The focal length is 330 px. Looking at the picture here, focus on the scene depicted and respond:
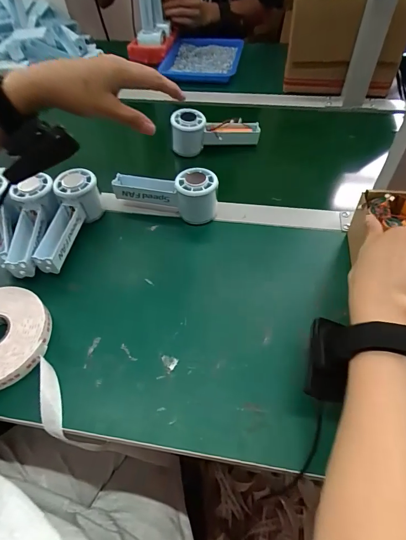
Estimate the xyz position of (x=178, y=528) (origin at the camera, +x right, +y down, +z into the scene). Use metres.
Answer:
(-0.032, 0.346, 0.448)

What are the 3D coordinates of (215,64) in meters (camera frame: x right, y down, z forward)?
(0.030, -0.476, 0.774)

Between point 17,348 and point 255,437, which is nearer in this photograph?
point 255,437

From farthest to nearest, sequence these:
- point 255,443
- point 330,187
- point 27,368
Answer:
point 330,187
point 27,368
point 255,443

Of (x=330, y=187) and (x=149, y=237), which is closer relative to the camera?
(x=149, y=237)

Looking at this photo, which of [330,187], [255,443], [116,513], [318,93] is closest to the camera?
[255,443]

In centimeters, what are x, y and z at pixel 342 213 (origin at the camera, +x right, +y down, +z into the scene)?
(19.9, -8.0, 47.7)

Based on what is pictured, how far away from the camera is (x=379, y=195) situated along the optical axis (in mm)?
397

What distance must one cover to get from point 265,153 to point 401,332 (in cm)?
62.3

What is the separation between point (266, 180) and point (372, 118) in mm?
264

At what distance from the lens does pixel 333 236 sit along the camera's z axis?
454 millimetres

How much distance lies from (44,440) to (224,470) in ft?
1.366

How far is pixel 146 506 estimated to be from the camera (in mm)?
439

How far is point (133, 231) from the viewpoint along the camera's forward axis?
0.483 m

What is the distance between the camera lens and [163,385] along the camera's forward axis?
34.5 cm

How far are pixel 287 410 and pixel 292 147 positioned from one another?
0.610 meters

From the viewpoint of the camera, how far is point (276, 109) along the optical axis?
0.695m

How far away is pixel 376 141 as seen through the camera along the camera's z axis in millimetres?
693

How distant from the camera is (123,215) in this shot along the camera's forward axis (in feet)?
1.644

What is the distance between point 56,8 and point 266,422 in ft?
3.754

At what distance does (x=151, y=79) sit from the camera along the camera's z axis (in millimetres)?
351

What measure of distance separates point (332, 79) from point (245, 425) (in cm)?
67.3

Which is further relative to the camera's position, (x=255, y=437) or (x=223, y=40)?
(x=223, y=40)
